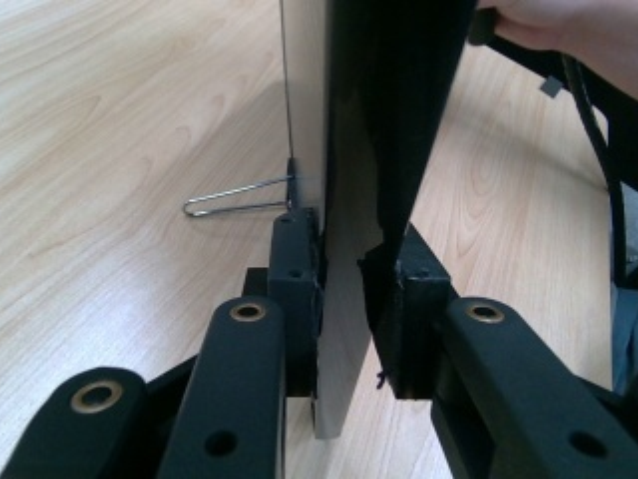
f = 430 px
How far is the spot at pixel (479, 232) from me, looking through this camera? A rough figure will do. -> Approx. 14 in
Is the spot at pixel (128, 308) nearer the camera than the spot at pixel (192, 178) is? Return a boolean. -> True
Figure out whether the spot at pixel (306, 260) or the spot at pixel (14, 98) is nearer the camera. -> The spot at pixel (306, 260)
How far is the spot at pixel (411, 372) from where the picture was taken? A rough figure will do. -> Approx. 3 in
